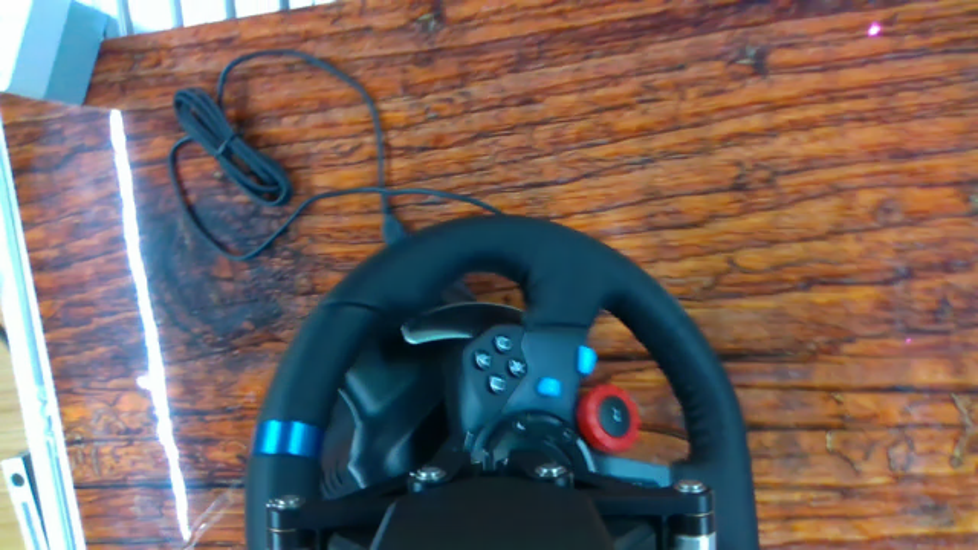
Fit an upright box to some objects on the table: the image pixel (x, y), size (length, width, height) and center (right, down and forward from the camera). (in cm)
1. coiled black cable: [199, 115], [21.9, 14.2, 2.3], [-11.6, -9.0, 49.0] cm

